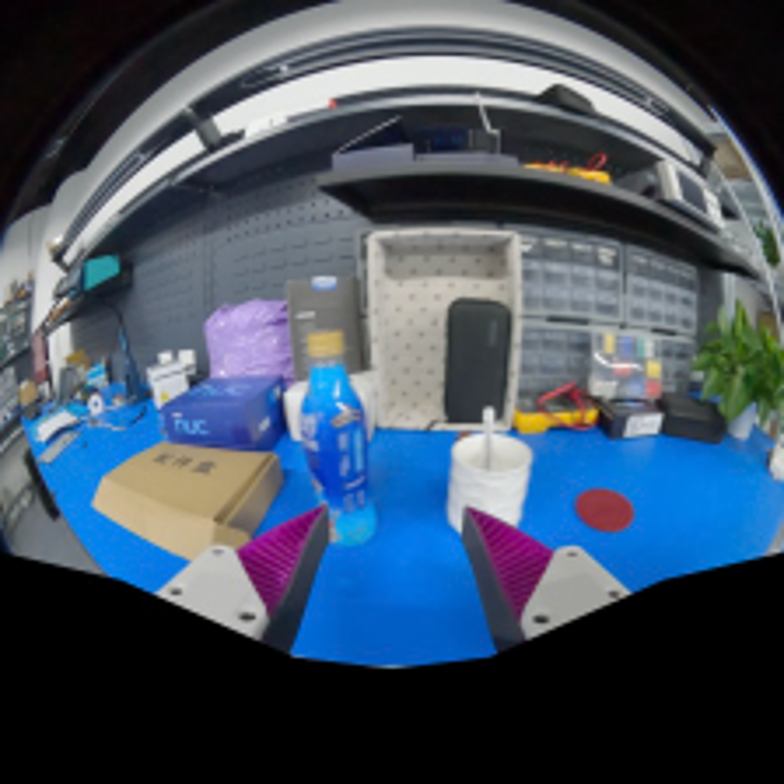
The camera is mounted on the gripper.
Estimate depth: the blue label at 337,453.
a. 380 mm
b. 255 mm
b. 255 mm

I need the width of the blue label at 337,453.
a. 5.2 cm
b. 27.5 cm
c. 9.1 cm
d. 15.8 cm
a. 5.2 cm

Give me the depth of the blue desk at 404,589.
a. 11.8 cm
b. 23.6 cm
b. 23.6 cm

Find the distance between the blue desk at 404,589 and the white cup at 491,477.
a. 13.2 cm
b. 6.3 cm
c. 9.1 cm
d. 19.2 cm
a. 13.2 cm

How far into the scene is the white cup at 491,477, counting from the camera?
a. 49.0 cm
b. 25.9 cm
b. 25.9 cm

